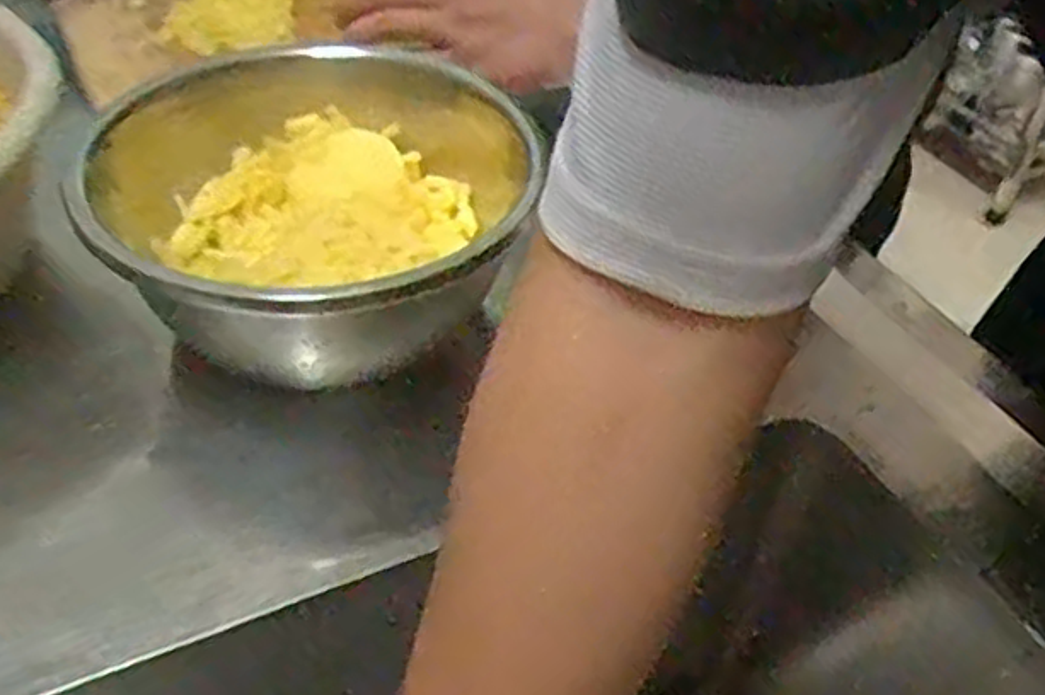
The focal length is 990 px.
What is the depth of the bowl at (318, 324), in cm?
48.8
